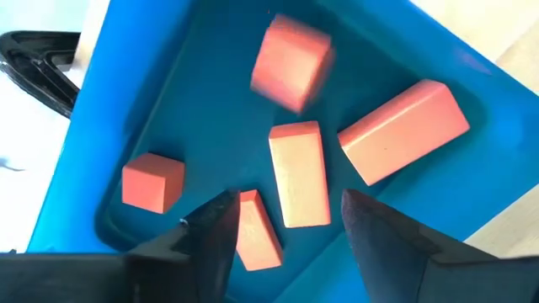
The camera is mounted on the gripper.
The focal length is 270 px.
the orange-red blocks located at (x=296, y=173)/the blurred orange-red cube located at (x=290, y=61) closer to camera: blurred orange-red cube
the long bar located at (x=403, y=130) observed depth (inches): 5.7
